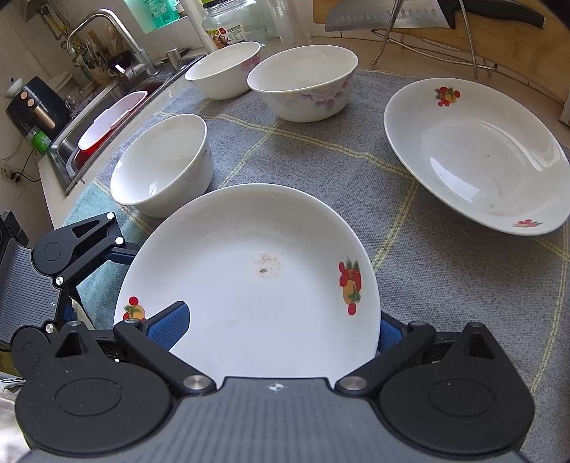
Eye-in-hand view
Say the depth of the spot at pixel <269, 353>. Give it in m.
0.143 m
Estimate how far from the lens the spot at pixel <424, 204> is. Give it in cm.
17.2 cm
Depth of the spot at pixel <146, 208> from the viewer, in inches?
7.8 in
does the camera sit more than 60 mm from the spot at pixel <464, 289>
yes
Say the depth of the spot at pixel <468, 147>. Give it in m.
0.176 m
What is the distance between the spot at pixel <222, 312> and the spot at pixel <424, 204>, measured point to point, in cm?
16.0 cm
